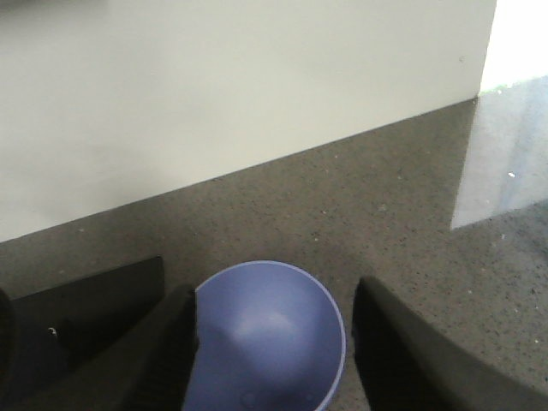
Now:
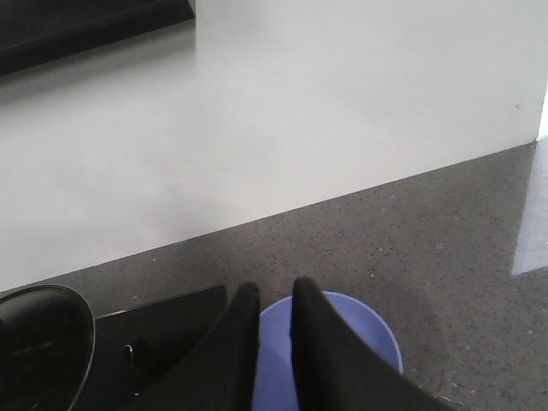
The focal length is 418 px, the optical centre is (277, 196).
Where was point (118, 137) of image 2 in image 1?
[23, 94]
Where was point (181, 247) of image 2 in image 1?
[111, 215]
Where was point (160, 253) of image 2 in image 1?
[88, 222]
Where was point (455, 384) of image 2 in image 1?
hidden
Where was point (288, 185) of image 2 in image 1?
[228, 146]
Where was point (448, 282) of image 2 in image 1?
[390, 244]
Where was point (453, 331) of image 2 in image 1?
[395, 294]
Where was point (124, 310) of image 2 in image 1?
[50, 286]
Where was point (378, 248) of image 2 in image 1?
[322, 211]
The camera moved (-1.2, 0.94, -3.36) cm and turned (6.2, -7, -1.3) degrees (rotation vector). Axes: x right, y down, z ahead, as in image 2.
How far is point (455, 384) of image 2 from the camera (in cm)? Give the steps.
Match in image 1: hidden, so can't triangulate
Depth ≈ 38.6 cm
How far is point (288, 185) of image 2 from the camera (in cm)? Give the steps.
Match in image 1: (228, 146)
Lens distortion: small
With the camera's turn undone = (228, 146) rotated by (-6.2, 7, 1.3) degrees = (280, 191)
Parallax in x = 280 - 288 = -8 px, too small to triangulate
Depth ≈ 59.5 cm
